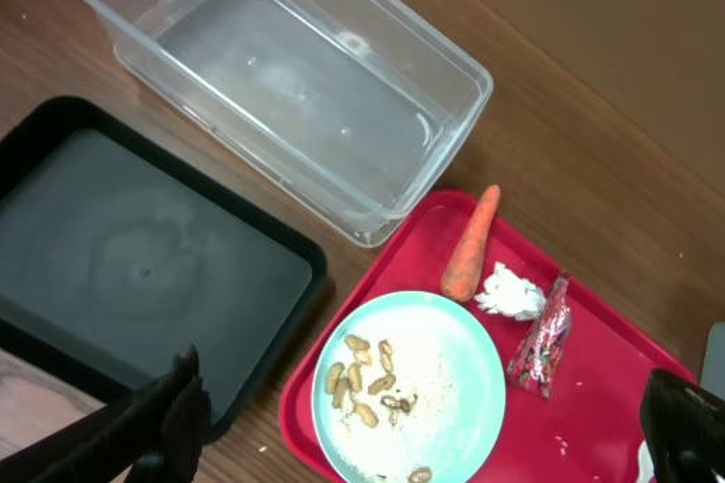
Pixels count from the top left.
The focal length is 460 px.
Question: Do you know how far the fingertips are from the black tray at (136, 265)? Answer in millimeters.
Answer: approx. 386 mm

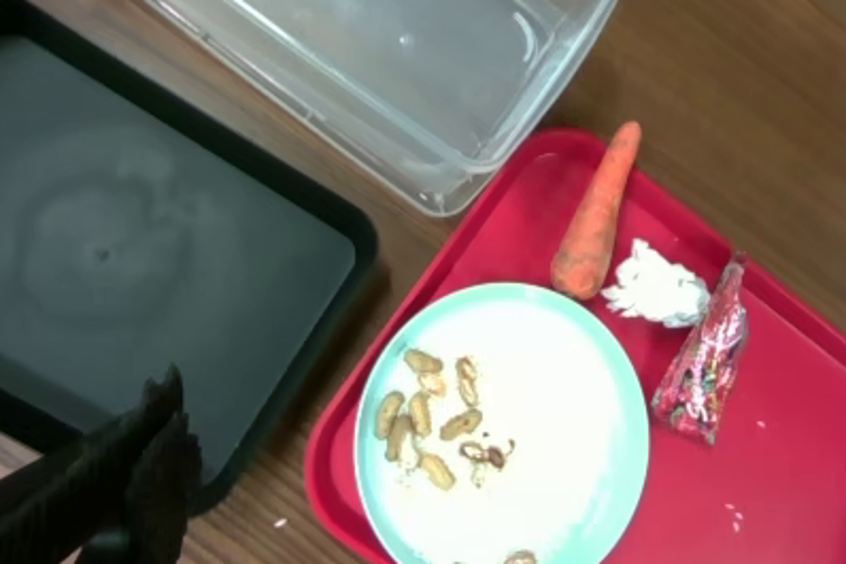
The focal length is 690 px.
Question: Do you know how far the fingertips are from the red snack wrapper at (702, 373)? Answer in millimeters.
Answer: approx. 417 mm

